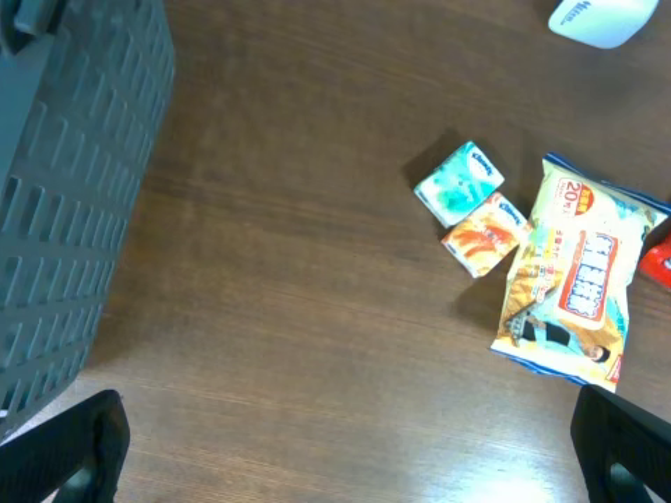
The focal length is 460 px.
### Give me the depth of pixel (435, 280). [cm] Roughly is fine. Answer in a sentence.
I'd estimate 46 cm.

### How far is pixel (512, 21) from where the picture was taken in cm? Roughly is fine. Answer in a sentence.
Pixel (512, 21) sits about 49 cm away.

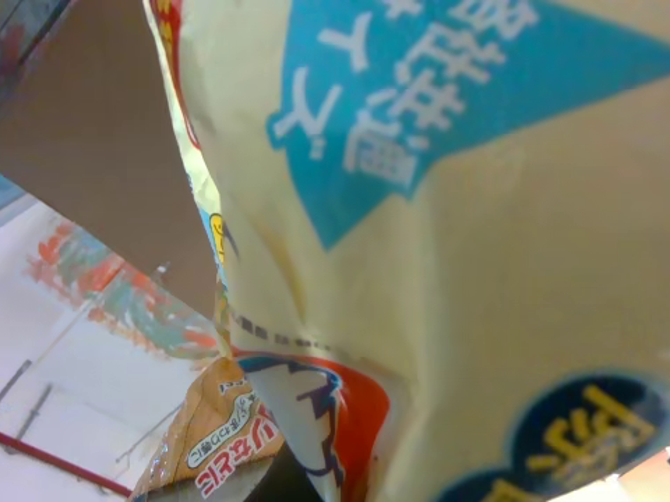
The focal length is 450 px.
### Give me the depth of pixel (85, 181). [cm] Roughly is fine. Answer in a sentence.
I'd estimate 89 cm.

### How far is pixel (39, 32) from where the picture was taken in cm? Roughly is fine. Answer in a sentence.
Pixel (39, 32) sits about 79 cm away.

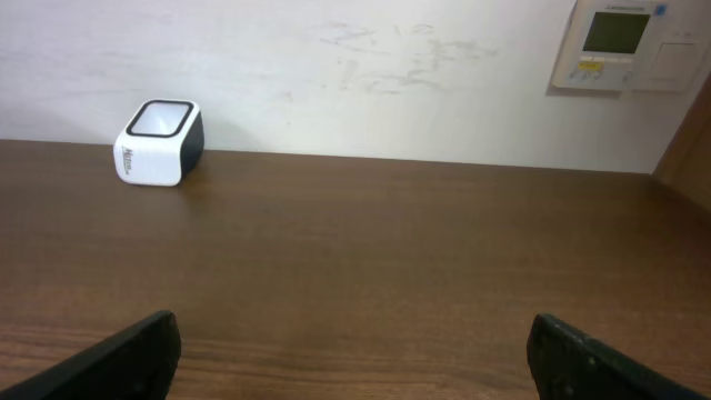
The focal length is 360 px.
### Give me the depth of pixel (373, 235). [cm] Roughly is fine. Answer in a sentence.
I'd estimate 43 cm.

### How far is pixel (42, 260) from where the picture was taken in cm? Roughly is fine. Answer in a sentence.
Pixel (42, 260) sits about 36 cm away.

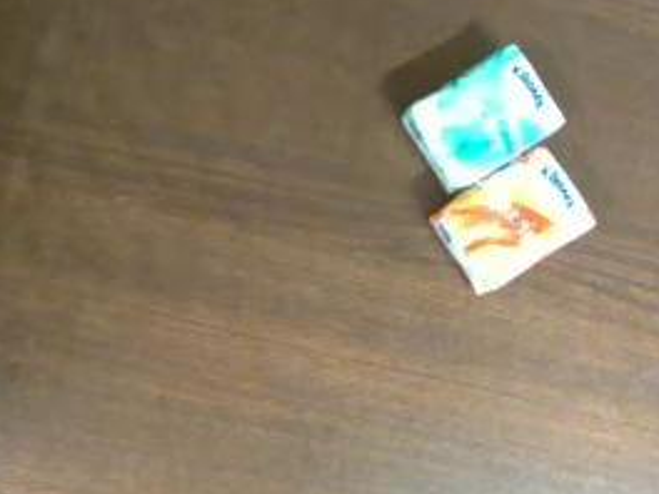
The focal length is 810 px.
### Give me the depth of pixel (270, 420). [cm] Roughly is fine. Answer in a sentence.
I'd estimate 45 cm.

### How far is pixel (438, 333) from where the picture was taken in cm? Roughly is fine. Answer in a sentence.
Pixel (438, 333) sits about 47 cm away.

